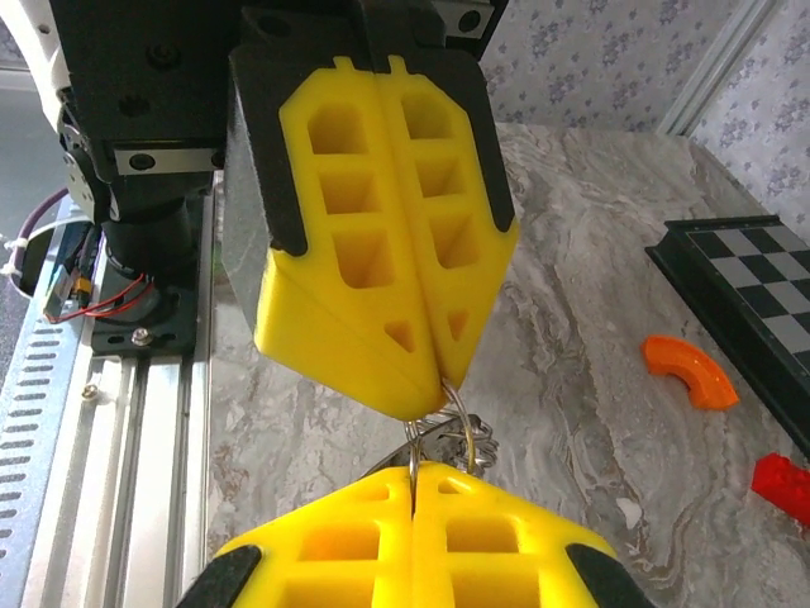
Q: Does the end effector need a leftward or rightward shift to align with the red block?
A: Looks like right.
Q: Depth reading at the red block?
A: Maybe 379 mm.
